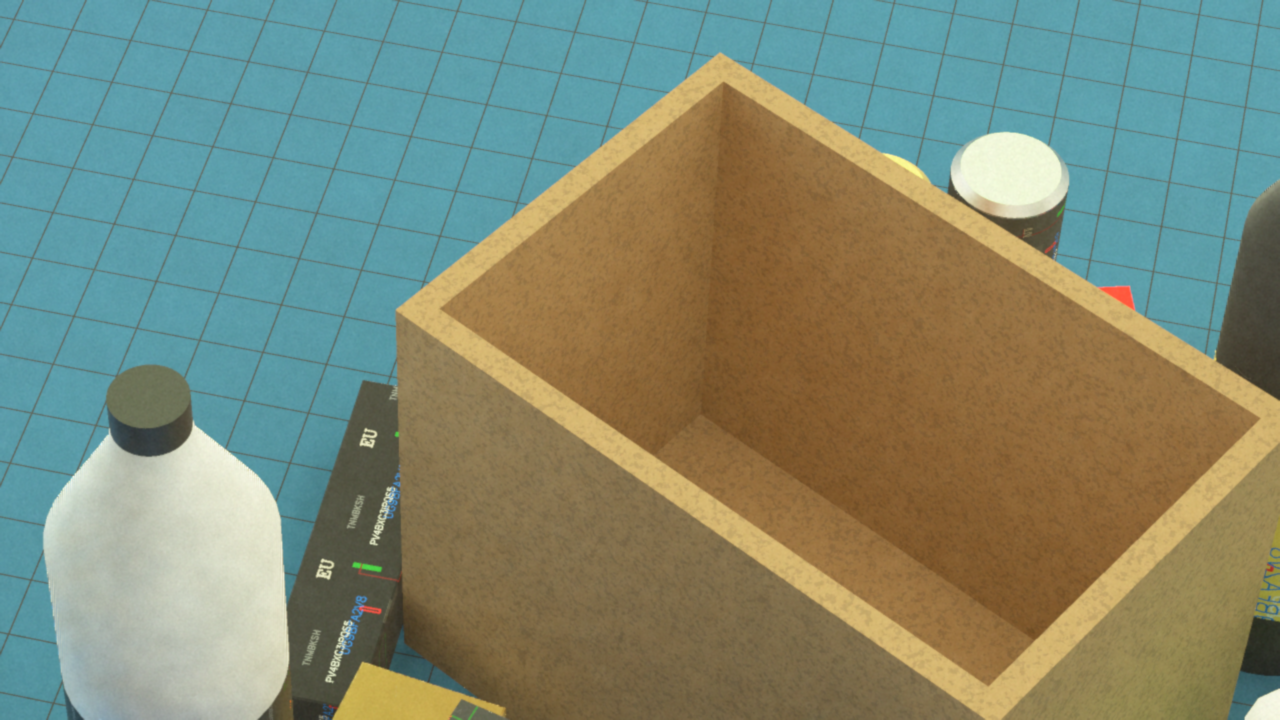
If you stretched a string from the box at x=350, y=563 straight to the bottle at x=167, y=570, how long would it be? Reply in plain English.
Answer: Close to 0.28 m.
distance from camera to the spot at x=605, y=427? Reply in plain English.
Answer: About 1.45 m from the camera.
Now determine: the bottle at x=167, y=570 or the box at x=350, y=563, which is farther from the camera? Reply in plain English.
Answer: The more distant is the box.
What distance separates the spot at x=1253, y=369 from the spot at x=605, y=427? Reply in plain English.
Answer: Straight line: 0.28 m.
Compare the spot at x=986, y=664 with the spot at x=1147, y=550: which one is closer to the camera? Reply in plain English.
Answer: The spot at x=1147, y=550, I think.
